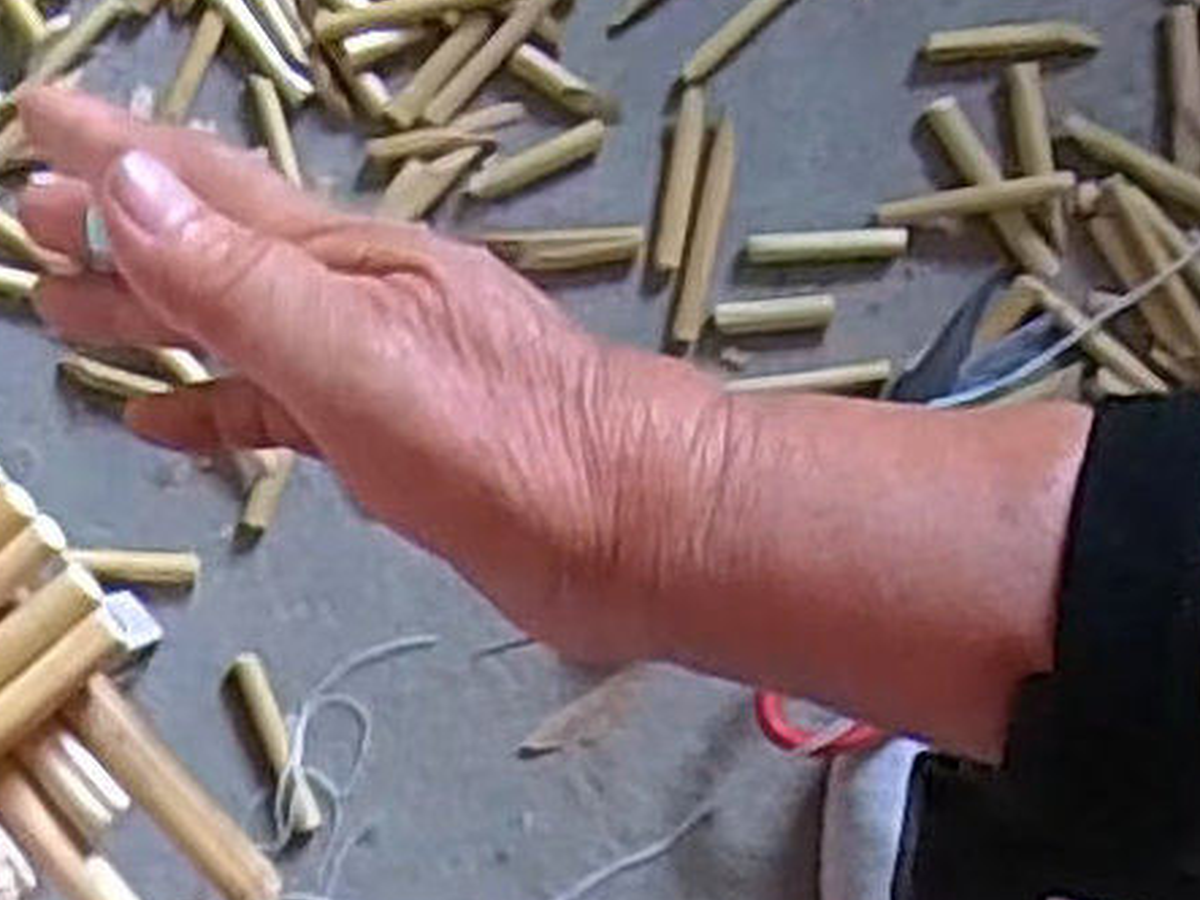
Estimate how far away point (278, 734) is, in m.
0.55
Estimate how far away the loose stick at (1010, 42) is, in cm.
54.7
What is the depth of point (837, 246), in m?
0.55
